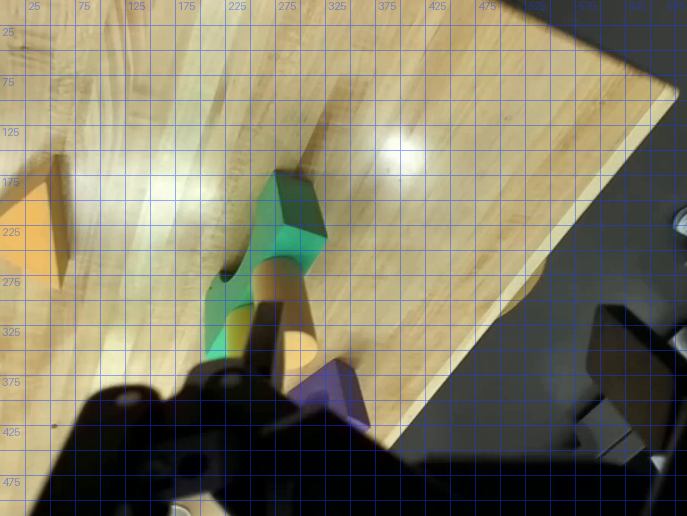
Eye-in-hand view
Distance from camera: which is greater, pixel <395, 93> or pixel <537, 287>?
Pixel <537, 287>
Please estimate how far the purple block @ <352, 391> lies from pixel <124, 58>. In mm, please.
384mm
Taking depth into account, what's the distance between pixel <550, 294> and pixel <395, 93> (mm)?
1845mm
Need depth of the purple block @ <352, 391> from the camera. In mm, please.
594mm
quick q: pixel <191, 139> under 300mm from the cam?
Nope
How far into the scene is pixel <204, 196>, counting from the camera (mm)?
459mm
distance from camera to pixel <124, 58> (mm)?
384mm
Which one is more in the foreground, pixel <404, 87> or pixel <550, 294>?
Pixel <404, 87>
